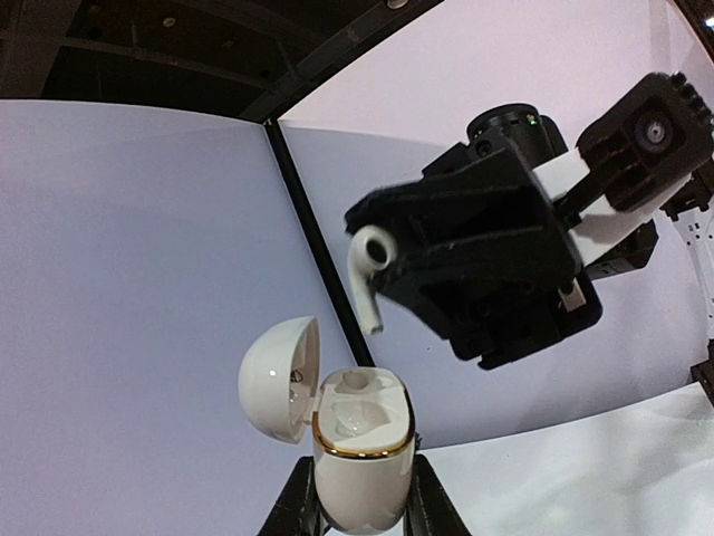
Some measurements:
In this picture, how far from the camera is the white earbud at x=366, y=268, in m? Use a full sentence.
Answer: The white earbud at x=366, y=268 sits 0.108 m from the camera.
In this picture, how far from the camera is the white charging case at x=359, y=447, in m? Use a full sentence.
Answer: The white charging case at x=359, y=447 sits 0.070 m from the camera.
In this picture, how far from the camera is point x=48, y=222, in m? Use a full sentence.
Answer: Point x=48, y=222 sits 0.458 m from the camera.
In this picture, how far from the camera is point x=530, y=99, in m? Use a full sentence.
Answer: Point x=530, y=99 sits 0.635 m from the camera.
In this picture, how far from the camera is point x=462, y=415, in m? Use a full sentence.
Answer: Point x=462, y=415 sits 0.829 m from the camera.
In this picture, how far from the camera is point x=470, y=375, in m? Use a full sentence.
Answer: Point x=470, y=375 sits 0.803 m from the camera.
